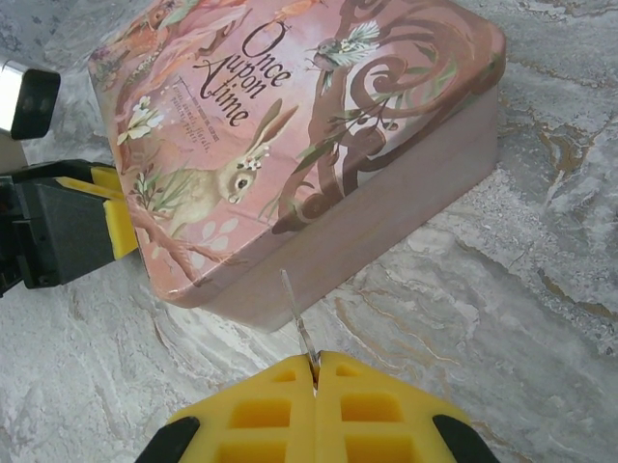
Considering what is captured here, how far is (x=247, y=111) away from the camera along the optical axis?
183mm

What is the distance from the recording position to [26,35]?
2.047ft

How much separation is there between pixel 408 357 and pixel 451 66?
135mm

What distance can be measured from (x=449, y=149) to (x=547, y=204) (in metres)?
0.067

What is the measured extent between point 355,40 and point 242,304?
0.446ft

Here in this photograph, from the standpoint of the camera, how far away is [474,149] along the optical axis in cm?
18.3

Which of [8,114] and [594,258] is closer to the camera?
[594,258]

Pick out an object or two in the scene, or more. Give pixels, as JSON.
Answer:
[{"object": "key", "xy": [297, 314]}]

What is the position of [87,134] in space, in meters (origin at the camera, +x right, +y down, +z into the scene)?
(-0.248, -0.109, 0.416)

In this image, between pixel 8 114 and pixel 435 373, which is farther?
pixel 8 114

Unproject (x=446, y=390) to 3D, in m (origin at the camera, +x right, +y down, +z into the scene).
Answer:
(0.064, 0.074, 0.176)

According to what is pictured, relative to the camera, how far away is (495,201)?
20.4 cm

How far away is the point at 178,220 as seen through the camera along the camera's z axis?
171 millimetres

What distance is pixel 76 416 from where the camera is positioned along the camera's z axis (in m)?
0.256

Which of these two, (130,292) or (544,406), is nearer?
(544,406)

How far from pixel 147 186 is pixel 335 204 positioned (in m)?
0.098

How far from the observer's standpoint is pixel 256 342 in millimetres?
226

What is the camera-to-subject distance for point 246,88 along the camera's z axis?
191mm
